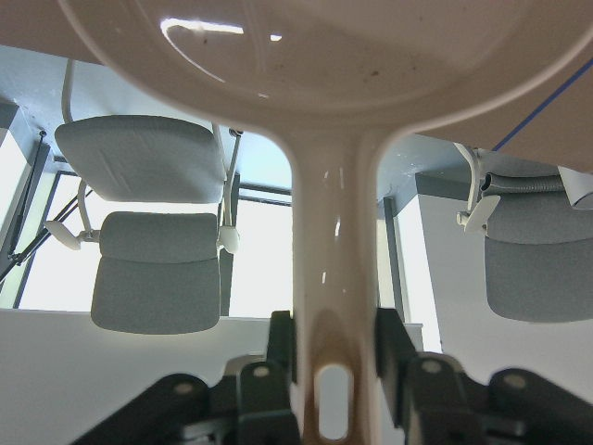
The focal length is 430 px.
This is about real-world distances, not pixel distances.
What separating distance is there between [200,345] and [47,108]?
1.10 meters

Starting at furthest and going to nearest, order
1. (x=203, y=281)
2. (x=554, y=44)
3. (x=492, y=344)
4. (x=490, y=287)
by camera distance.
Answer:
(x=492, y=344)
(x=203, y=281)
(x=490, y=287)
(x=554, y=44)

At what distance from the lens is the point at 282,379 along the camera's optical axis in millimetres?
105

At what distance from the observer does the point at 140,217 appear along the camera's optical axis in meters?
1.56

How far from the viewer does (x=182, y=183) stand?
4.676 feet

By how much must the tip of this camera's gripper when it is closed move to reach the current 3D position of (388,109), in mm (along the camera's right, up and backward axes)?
(23, 84, -17)

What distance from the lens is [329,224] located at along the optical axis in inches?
5.78

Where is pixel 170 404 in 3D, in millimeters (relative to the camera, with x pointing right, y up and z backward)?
(-29, -40, -95)

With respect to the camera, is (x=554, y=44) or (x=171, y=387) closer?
(x=171, y=387)

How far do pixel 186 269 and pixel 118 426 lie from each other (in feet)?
4.89

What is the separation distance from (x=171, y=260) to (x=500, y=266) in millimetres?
1103

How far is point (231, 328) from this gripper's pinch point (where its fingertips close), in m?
1.60

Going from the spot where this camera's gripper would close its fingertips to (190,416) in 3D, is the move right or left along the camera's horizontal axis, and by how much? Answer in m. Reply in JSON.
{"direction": "left", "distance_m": 0.037}

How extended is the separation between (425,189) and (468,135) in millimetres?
1468

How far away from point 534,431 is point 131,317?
152.5 centimetres

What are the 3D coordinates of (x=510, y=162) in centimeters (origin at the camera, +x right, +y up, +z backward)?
(65.8, 18.7, -137.8)

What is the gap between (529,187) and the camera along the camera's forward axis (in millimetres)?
1404

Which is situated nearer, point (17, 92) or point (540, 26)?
point (540, 26)

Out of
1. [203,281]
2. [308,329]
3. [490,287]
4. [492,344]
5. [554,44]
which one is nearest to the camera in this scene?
[308,329]

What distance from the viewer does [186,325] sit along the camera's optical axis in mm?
1462

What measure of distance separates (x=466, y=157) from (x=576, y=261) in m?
0.48

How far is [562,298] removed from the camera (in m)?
1.34

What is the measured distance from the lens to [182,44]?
185 millimetres

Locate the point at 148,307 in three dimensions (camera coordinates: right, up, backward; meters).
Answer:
(-0.525, -0.292, -1.469)

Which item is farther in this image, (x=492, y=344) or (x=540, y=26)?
(x=492, y=344)

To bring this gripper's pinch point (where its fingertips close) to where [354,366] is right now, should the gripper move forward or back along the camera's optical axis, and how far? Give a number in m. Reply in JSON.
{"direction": "back", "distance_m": 0.020}

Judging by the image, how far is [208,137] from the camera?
125.8 centimetres
